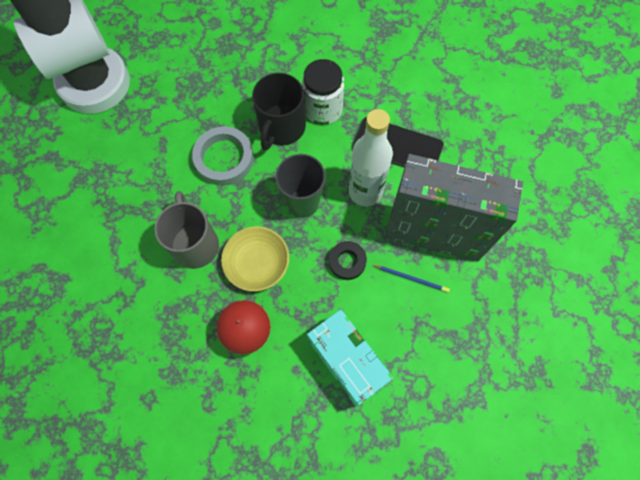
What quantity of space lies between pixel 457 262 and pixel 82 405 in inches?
25.08

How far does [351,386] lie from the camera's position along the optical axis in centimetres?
74.7

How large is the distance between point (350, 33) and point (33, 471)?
0.926m

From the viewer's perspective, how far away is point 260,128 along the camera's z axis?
93.7cm

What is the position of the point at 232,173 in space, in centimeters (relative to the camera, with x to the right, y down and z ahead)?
(-15.1, -11.5, 91.1)

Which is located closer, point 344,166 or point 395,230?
point 395,230

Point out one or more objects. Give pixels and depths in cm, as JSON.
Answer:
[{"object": "bottle", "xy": [371, 161], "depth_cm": 77.1}, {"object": "box", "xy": [452, 208], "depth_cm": 71.9}]

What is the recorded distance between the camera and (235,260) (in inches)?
34.55

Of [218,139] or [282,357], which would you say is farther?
[218,139]

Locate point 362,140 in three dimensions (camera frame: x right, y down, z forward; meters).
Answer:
(0.061, -0.144, 0.761)

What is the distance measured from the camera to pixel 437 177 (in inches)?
28.44

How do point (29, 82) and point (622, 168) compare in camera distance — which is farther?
point (29, 82)

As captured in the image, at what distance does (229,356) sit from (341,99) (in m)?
0.474

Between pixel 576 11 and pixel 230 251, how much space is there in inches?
32.58

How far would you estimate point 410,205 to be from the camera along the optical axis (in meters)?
0.746

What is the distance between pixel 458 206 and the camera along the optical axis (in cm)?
70.9

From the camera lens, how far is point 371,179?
2.668 feet

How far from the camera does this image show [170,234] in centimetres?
87.2
